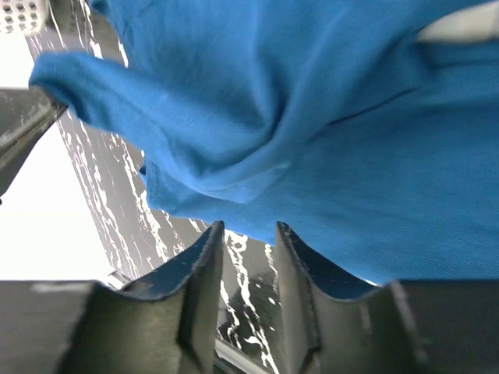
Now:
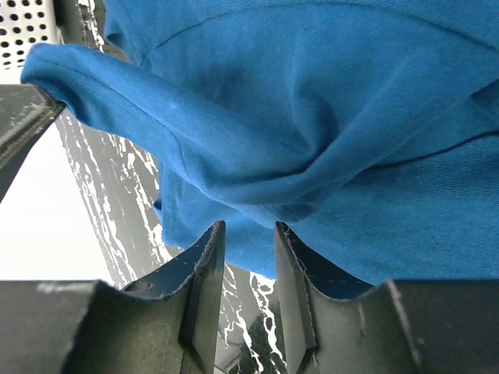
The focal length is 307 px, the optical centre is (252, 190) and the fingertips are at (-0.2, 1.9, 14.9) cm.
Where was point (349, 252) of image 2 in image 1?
[304, 205]
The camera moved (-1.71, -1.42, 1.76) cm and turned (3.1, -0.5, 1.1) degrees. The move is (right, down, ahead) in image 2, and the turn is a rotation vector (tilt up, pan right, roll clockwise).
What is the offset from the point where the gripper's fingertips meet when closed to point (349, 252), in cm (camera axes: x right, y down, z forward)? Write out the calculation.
In image 1: (304, 205)
Lens distortion: small
With the camera's turn undone = (304, 205) rotated by (-3.1, 0.5, -1.1) degrees = (307, 221)
Disparity in x = 307 − 349 = -42 px
Pixels from centre = 307 − 252 = 55 px
Depth = (focal length × move right − pixels from centre × move ahead) / disparity = (307 × (-1.71) − 55 × 1.76) / (-42) = (-524.97 − 96.8) / (-42) = -621.77 / (-42) = 14.8 cm
Right of the camera = (x − centre x) × depth / focal length = (349 − 252) × 14.8 / 307 = 4.7 cm
Down from the camera = (y − centre y) × depth / focal length = (252 − 190) × 14.8 / 307 = 3.0 cm
From the fingertips = (right, down, depth) − fingertips = (4.7, 3.0, 14.8) − (-0.2, 1.9, 14.9) = (4.9, 1.1, -0.1) cm
Is that point where the fingertips would close? maybe
